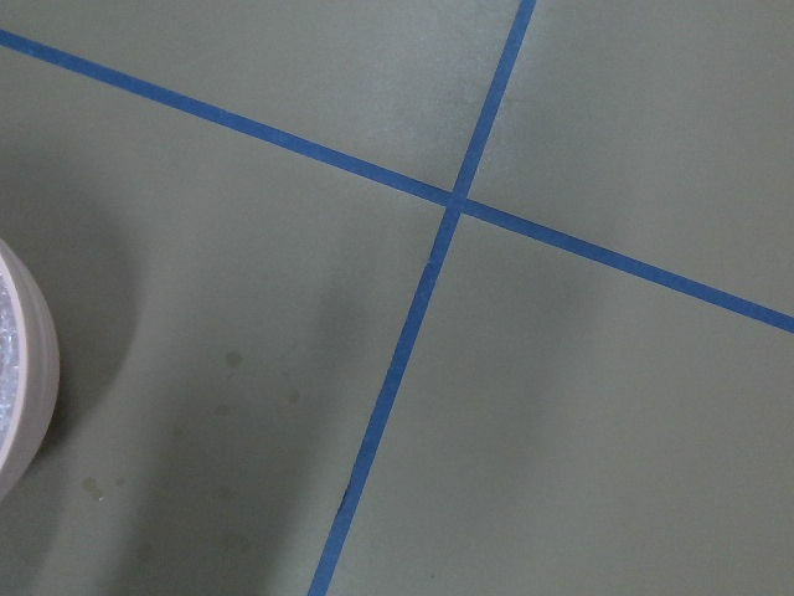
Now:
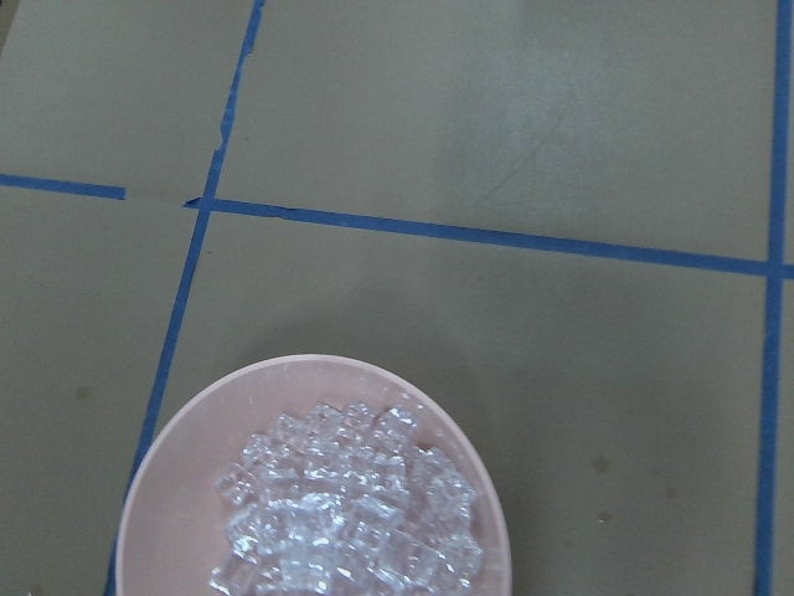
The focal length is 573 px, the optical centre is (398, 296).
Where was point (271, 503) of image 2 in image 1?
out of view
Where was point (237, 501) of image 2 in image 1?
out of view
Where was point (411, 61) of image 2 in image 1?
out of view
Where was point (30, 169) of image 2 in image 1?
out of view
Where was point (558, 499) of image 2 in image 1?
[182, 385]
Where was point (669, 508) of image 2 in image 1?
[289, 411]
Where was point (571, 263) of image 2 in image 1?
[262, 151]
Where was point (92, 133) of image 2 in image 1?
out of view
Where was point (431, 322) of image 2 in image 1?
[97, 179]
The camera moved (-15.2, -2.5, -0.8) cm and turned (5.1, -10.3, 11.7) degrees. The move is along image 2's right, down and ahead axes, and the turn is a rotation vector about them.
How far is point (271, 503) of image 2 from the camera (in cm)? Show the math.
Same point in image 1: out of view, so can't triangulate
Estimated depth ~ 35.1 cm
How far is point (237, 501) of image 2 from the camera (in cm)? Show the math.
Same point in image 1: out of view, so can't triangulate
Estimated depth ~ 35.7 cm
